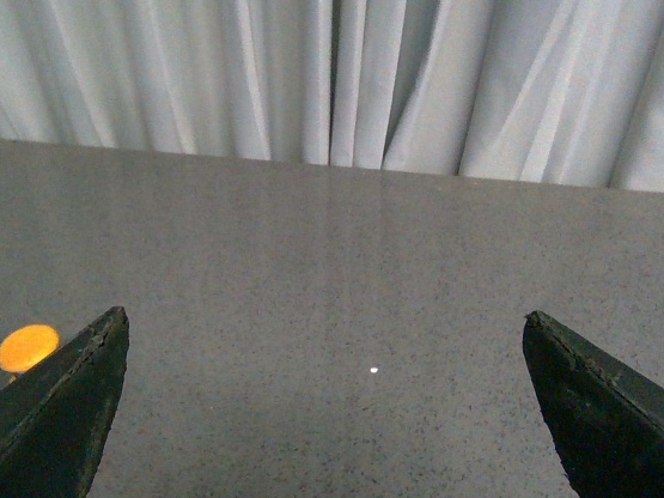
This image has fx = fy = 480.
sideways and up-down fingertip shift to the yellow button = Left by 178 millimetres, then down by 161 millimetres.
fingertips to the yellow button along approach axis = 154 millimetres.
